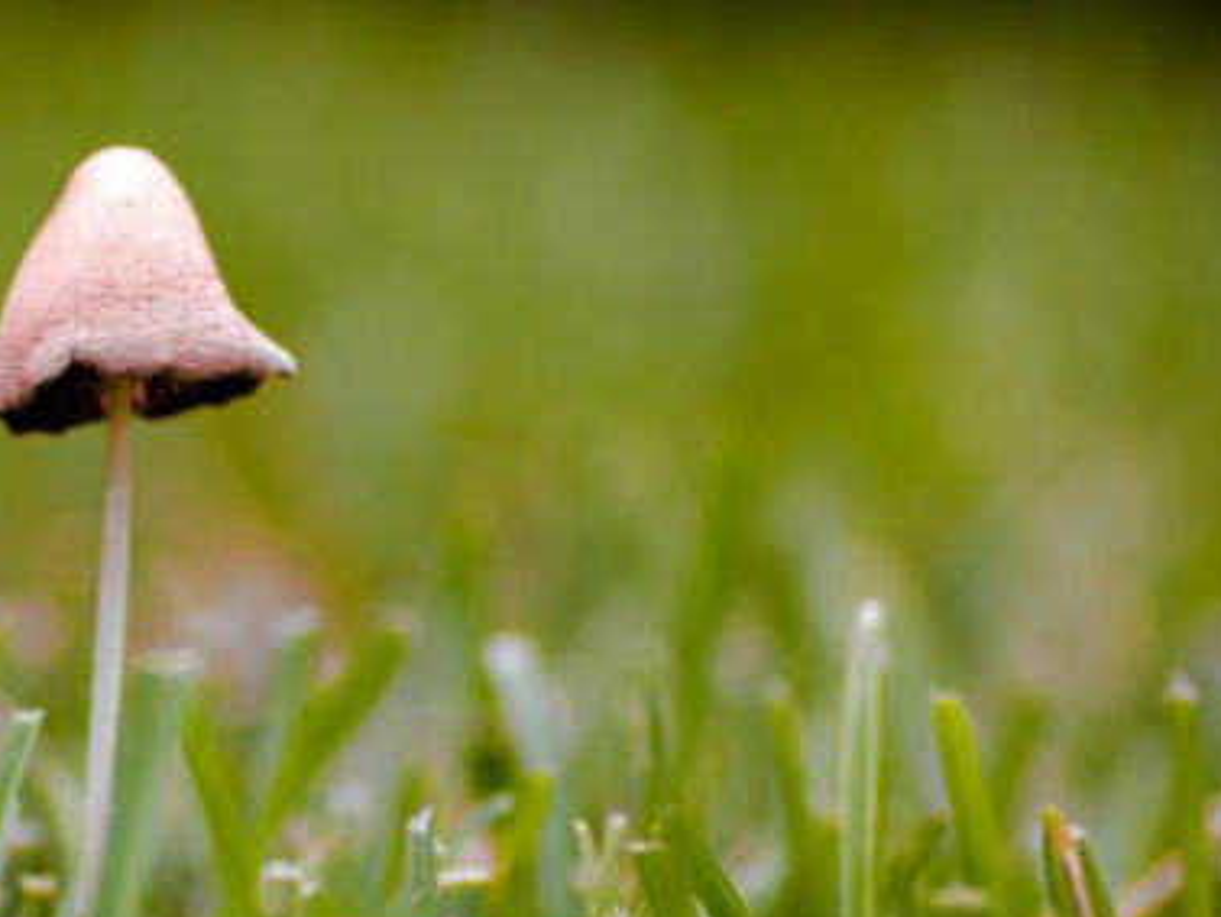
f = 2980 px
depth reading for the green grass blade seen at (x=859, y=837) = 0.266 m.
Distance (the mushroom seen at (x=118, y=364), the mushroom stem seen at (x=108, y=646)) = 0.028 m.
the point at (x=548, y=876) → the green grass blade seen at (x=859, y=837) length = 0.033 m.
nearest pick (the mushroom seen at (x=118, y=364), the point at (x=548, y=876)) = The mushroom seen at (x=118, y=364).
